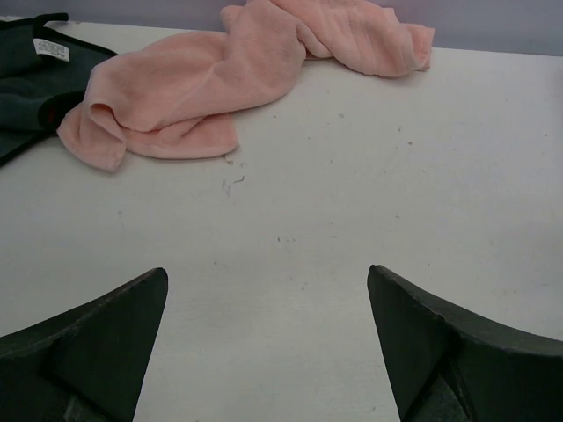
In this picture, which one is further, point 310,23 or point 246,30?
point 310,23

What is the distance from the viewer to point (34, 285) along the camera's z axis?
340 mm

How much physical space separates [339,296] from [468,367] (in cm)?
32.1

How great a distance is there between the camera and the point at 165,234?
1.257 feet

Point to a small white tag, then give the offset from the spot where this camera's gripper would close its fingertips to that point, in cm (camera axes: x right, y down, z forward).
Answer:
(52,49), offset (-28.8, -23.1, 27.9)

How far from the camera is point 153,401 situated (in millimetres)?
316

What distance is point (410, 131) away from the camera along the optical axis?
0.51 metres

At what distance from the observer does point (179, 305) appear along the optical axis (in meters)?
0.35

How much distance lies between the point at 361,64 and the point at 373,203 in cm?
23.1

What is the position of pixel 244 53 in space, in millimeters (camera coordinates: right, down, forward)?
(-57, -214, 453)

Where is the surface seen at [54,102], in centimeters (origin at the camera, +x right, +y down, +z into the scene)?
(-26.5, -12.7, 38.7)

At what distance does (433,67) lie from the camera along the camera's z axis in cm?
57.4

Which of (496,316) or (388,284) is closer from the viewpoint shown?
(388,284)

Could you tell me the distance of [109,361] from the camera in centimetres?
9.6

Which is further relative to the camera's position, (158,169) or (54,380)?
(158,169)

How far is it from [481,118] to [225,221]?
0.44 m

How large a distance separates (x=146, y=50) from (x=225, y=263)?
29.6 cm

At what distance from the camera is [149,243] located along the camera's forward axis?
1.233ft
